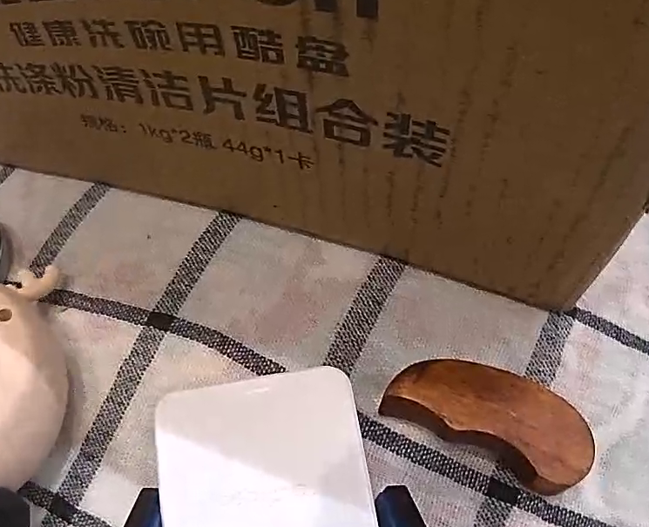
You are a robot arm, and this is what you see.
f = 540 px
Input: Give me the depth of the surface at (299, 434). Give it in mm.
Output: Around 107 mm
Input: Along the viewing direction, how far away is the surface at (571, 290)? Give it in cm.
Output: Around 13.5 cm
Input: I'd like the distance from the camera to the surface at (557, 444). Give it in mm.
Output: Around 115 mm
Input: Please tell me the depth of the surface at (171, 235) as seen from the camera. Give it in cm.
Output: Around 16.6 cm
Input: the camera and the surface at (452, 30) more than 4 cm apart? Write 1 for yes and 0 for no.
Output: 1
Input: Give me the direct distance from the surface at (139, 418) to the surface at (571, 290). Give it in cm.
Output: Around 12.1 cm
